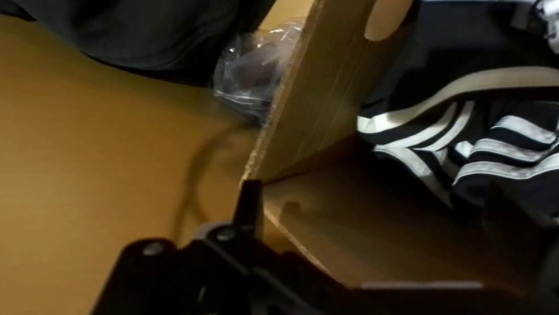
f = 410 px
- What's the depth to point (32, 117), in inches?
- I'd say 13.5in.
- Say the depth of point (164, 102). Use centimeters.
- Estimated at 41.1cm.
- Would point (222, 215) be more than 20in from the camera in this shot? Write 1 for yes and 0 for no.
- 0
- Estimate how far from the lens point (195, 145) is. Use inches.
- It's roughly 14.7in from the lens.
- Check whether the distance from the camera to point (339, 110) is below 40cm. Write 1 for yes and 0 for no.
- 1
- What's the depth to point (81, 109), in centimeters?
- The camera is 36.8cm from point (81, 109).
